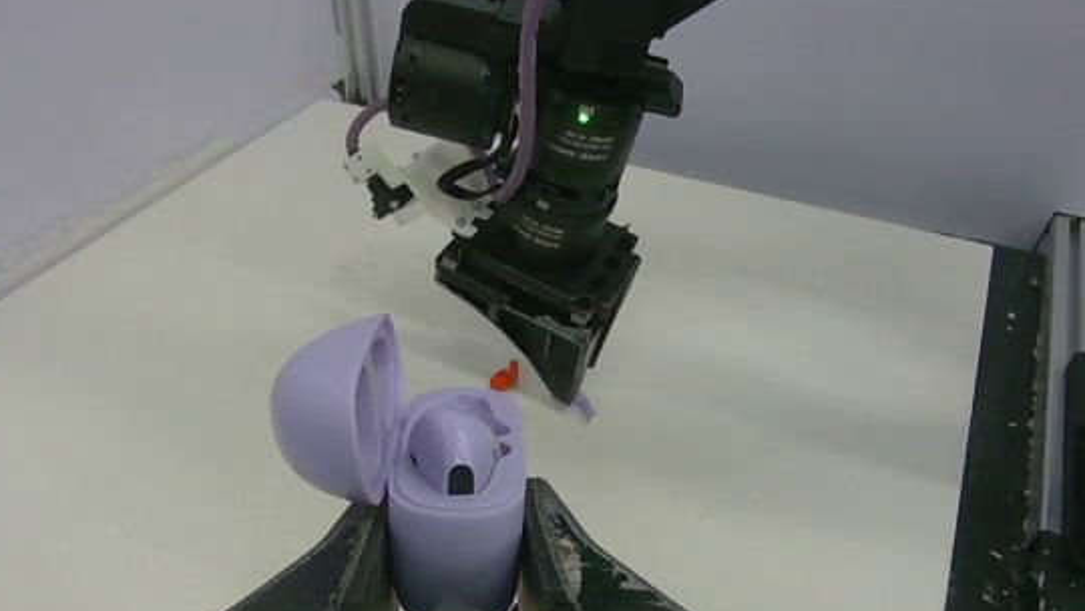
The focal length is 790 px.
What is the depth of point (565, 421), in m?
0.515
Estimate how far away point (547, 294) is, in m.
0.426
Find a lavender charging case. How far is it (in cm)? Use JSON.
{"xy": [443, 455], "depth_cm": 11.2}
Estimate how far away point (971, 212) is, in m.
0.711
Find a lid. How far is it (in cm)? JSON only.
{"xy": [340, 388], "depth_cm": 11.4}
